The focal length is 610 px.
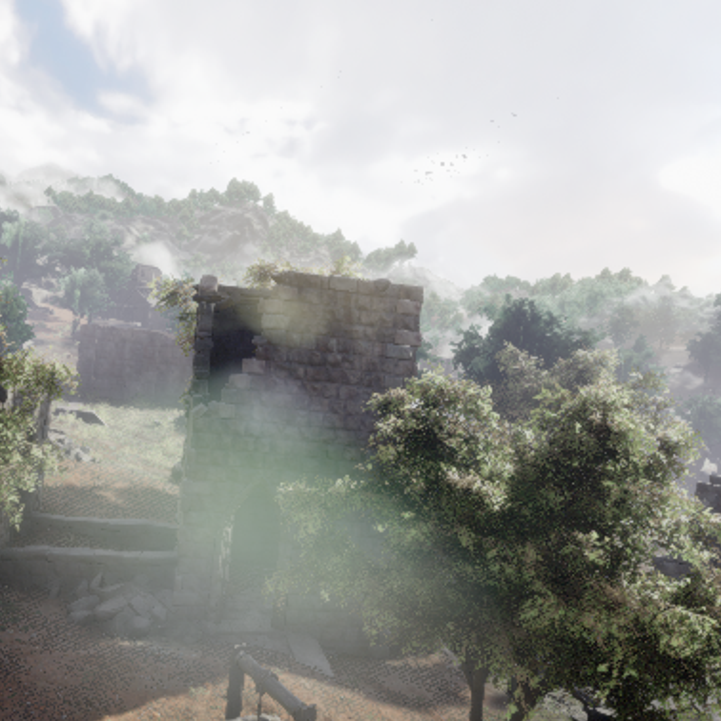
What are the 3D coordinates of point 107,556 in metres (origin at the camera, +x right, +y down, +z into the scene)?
(-7.03, 5.43, 16.07)

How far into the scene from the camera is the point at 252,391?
1609cm

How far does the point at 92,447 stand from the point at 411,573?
27247 mm

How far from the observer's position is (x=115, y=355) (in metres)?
47.5

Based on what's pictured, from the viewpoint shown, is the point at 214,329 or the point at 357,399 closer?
the point at 357,399

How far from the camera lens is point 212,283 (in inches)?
776

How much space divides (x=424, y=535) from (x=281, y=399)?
8271 millimetres

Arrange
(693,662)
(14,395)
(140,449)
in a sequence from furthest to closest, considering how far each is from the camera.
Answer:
(140,449)
(14,395)
(693,662)

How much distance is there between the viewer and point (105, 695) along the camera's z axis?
11.3m

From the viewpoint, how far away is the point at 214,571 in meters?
15.8

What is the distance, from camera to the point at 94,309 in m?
71.7

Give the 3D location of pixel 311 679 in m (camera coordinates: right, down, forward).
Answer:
(-1.18, 7.21, 13.77)

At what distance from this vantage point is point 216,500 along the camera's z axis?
15.9 meters

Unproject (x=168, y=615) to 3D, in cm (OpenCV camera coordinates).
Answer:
(-508, 669, 1547)

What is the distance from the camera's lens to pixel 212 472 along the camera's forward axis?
15.8 m

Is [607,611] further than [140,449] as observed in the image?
No

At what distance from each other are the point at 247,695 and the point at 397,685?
176 inches

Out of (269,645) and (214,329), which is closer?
(269,645)

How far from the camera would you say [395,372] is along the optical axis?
17.3 meters

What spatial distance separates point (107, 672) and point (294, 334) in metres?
9.04

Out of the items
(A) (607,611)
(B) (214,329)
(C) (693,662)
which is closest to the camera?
(A) (607,611)

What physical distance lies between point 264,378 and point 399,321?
4108 millimetres

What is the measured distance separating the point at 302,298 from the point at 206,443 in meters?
4.65
